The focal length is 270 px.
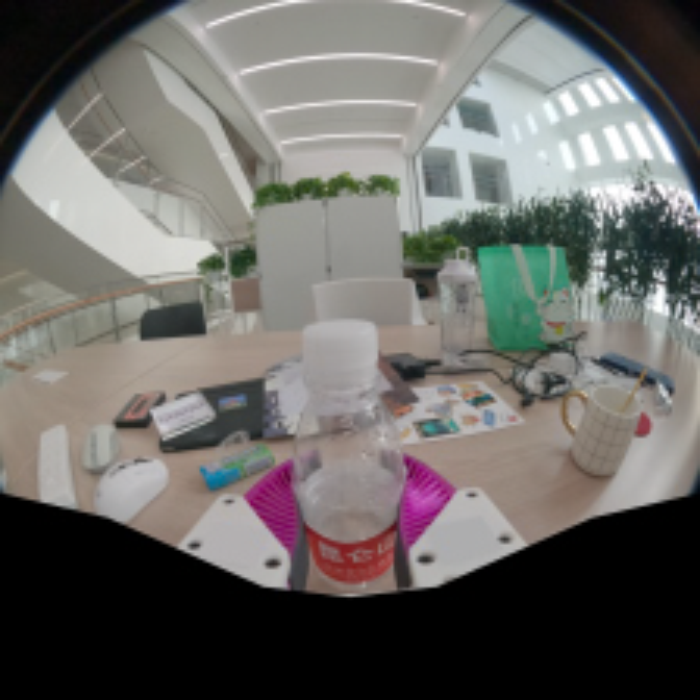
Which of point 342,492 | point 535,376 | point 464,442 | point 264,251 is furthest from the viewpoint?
point 264,251

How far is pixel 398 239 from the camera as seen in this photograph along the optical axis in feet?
8.791

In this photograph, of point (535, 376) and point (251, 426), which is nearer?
point (251, 426)

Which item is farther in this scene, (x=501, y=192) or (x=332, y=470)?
(x=501, y=192)

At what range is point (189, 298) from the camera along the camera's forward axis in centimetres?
427.6

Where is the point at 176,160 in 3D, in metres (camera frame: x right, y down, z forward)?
(-3.375, -3.614, 3.389)

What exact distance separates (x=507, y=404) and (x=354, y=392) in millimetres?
374

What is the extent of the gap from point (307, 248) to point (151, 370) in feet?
7.922

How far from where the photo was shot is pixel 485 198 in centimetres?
463.7

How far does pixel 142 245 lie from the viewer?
2771 mm

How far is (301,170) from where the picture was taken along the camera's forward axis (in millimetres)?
5750

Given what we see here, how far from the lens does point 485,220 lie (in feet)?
11.347

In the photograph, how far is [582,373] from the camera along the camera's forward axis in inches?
14.73

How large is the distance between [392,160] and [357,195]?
385.6cm

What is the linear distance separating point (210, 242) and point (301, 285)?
135.09 inches

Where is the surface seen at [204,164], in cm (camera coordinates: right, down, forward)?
(-287.3, -360.3, 378.5)

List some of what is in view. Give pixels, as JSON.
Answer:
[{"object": "clear plastic jug", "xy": [457, 314]}, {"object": "cluttered pale desk", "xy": [95, 401]}]

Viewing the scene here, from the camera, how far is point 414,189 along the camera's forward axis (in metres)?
5.309
